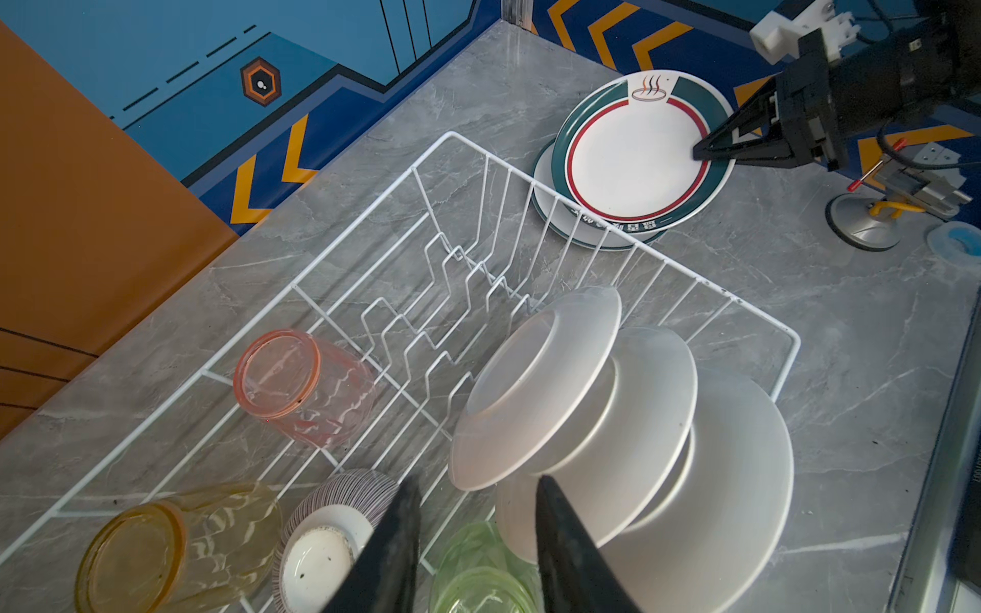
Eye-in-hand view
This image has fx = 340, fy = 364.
**Question:** Which direction in the camera image, right or left, would you advise sending the gripper so it ends up nearer the pink tumbler?
Options: right | left
**Answer:** left

**Question:** If the camera rolled a half turn around its lens axis, which side of the image would the pink tumbler be on, right or left?
Options: right | left
**Answer:** right

